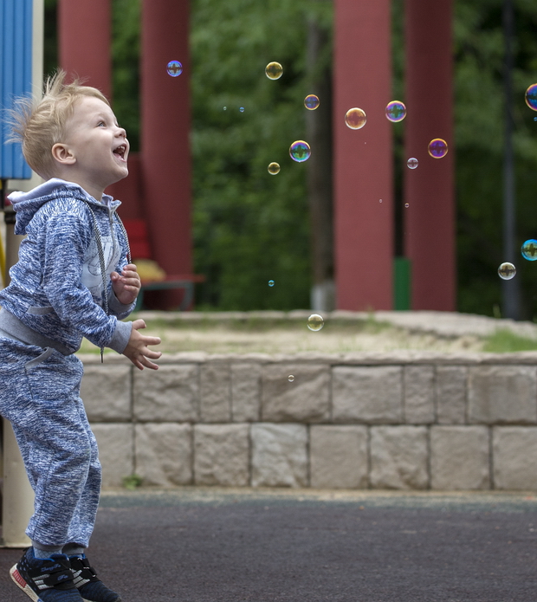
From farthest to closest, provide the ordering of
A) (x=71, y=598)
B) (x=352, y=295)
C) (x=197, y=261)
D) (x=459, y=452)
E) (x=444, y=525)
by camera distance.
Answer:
1. (x=197, y=261)
2. (x=352, y=295)
3. (x=459, y=452)
4. (x=444, y=525)
5. (x=71, y=598)

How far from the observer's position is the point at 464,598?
9359mm

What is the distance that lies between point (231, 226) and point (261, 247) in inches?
192

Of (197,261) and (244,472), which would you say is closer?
(244,472)

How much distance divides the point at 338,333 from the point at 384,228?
13.5 ft

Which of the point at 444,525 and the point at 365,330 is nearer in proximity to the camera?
the point at 444,525

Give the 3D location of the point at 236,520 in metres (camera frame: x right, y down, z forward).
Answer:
(-0.16, 1.07, 12.74)

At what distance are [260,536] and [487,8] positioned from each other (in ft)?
137

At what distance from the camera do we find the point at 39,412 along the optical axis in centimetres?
766

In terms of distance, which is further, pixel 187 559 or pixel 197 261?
pixel 197 261

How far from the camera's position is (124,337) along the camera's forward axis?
290 inches

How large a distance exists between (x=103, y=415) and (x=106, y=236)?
7.41 m

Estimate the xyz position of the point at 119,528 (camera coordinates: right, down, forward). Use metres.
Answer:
(-0.70, 1.07, 12.26)

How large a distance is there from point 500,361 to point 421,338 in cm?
526

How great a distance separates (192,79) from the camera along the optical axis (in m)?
51.7

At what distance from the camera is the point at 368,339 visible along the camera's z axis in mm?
20729

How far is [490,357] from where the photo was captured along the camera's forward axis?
48.4ft

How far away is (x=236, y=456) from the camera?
49.3 feet

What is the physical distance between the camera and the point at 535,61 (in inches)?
1830

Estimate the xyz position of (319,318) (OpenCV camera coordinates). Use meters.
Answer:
(0.33, 0.11, 16.76)

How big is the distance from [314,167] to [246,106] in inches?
262

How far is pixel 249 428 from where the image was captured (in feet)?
49.3

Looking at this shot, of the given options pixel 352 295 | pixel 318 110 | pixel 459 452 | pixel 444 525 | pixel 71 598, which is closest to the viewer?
pixel 71 598
